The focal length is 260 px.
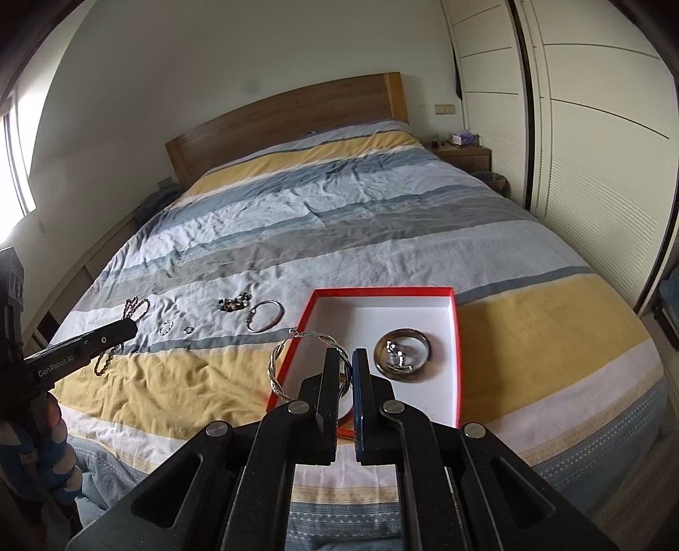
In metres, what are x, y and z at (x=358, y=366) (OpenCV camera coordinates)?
(0.005, 0.032, 0.106)

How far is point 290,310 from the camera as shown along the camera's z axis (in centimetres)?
42.8

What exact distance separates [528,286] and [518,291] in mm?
26

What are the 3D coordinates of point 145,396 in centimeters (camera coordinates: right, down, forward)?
(-34.2, 18.4, 32.1)

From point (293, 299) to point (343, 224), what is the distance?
0.263 m

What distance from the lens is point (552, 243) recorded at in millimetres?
415

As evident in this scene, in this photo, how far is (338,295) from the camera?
395 millimetres

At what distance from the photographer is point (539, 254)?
0.398 meters

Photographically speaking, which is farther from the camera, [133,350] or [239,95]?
[239,95]

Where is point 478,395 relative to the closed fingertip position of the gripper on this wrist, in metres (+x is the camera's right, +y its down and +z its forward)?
(0.150, 0.084, 0.123)

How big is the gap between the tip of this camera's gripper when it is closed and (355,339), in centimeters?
23.1

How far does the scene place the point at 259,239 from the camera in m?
0.677

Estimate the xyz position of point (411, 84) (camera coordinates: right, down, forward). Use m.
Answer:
(0.481, -1.512, 1.447)

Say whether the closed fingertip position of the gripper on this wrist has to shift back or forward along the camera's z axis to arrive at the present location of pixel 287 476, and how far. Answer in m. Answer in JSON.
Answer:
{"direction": "back", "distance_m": 0.075}

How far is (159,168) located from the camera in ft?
5.393

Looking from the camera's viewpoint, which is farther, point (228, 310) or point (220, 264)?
point (220, 264)

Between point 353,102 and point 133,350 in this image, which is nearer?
point 133,350

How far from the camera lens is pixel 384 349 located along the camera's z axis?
0.332m

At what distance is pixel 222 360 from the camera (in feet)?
1.226

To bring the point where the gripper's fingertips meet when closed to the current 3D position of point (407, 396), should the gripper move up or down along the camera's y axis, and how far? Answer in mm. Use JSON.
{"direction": "down", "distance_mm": 88}

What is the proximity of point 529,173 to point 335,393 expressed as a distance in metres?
1.644

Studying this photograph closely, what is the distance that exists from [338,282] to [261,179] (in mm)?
1051

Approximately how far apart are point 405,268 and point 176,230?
1.036 m

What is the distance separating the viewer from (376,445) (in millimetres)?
67

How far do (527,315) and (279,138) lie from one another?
6.174 ft

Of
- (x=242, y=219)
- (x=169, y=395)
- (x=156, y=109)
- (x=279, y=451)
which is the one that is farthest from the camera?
(x=156, y=109)

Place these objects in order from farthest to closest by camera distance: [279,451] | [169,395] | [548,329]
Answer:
1. [169,395]
2. [548,329]
3. [279,451]
